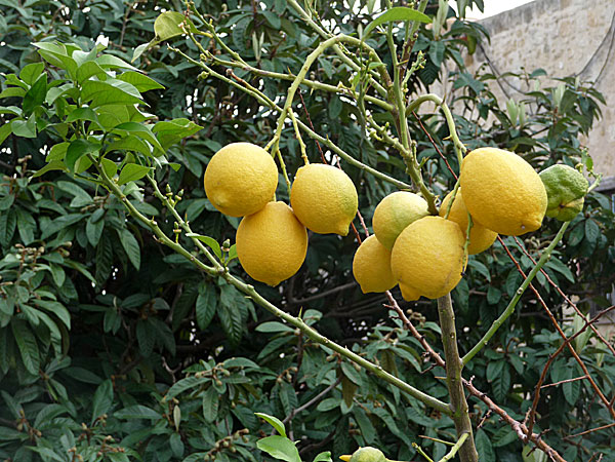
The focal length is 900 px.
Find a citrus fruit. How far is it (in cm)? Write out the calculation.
Pixel: (502, 191)
Endpoints: (467, 154), (537, 228)
Apparent size = sqrt((537 - 467)^2 + (228 - 154)^2) = 102 px
Real size ≈ 8.9 cm
Distance = focal length * real size / apparent size = 900 * 8.9 / 102 = 78.5 cm
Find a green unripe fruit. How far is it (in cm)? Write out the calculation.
Pixel: (564, 191)
Endpoints: (561, 164), (568, 221)
Apparent size = sqrt((568 - 561)^2 + (221 - 164)^2) = 57 px
Real size ≈ 5.4 cm
Distance = focal length * real size / apparent size = 900 * 5.4 / 57 = 85.3 cm
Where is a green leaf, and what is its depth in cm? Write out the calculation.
Pixel: (396, 16)
Endpoints: (363, 31), (425, 14)
Apparent size = sqrt((425 - 363)^2 + (31 - 14)^2) = 64 px
Real size ≈ 5.9 cm
Distance = focal length * real size / apparent size = 900 * 5.9 / 64 = 83.0 cm
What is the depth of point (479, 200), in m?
0.786
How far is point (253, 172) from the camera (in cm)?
83.1
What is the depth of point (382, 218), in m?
0.851
